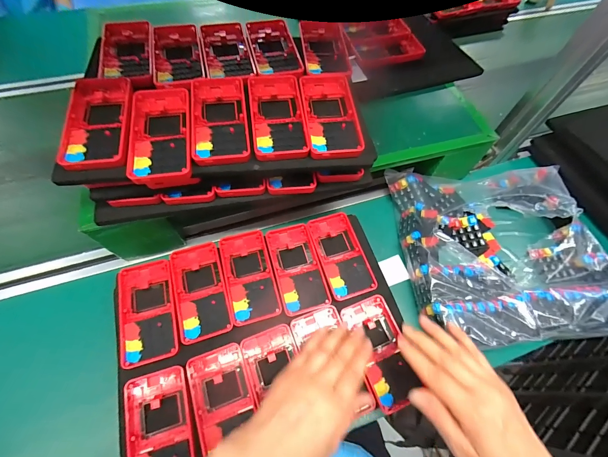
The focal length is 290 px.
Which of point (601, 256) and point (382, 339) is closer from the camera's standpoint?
point (382, 339)

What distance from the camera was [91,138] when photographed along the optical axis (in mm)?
313

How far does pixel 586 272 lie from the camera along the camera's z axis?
0.41 m

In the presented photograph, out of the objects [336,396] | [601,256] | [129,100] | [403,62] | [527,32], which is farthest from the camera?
[527,32]

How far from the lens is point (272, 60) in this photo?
0.39 meters

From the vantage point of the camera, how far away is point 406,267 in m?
0.44

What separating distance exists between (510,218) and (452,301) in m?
0.23

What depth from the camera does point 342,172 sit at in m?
0.37

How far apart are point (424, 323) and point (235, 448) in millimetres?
226

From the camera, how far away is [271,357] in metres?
0.33

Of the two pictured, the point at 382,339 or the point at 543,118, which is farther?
the point at 543,118

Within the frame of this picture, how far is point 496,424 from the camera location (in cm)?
24.0

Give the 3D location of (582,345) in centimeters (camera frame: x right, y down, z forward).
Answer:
(73.1, 30.7, 75.0)

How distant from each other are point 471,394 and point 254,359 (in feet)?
0.73

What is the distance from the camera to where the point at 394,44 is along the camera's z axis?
0.52 meters

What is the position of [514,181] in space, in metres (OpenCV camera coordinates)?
(0.373, -0.083, 0.508)

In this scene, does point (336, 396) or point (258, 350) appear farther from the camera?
point (258, 350)

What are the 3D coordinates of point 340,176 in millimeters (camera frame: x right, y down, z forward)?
(48, -67, 370)

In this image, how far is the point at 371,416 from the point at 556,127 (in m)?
0.60

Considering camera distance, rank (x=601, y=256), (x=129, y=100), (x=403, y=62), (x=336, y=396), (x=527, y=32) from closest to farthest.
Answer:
(x=336, y=396), (x=129, y=100), (x=601, y=256), (x=403, y=62), (x=527, y=32)

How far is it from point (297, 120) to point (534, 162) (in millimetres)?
508

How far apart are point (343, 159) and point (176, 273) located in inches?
10.16

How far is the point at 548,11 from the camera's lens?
2.990ft
